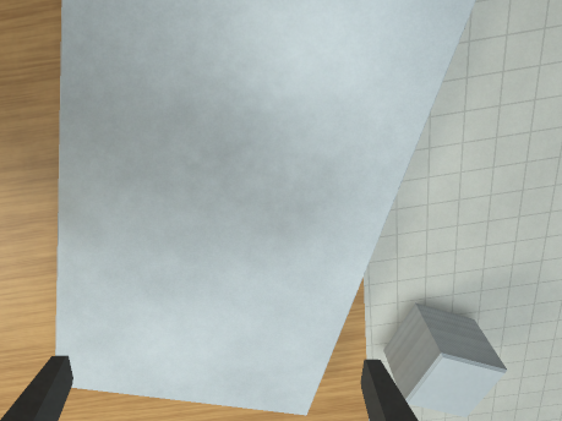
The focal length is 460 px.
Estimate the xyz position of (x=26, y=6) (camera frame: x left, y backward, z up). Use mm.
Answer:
(103, -174, 82)

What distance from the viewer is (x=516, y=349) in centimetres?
30.1

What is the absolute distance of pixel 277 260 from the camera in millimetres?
222

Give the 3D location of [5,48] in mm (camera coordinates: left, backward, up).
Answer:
(116, -181, 68)

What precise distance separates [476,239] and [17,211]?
0.781 ft

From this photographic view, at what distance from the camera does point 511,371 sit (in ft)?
1.02

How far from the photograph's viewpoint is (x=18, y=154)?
0.673 feet

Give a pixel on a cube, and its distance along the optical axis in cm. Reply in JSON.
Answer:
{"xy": [442, 361], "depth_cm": 24.2}

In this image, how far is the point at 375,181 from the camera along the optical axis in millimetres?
205

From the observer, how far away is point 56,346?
0.779 ft

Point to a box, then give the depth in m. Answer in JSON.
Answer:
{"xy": [228, 154], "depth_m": 0.192}

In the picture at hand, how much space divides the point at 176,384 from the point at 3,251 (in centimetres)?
11.9

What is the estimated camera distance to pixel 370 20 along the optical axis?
0.17m

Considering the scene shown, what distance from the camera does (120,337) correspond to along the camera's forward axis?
9.36 inches
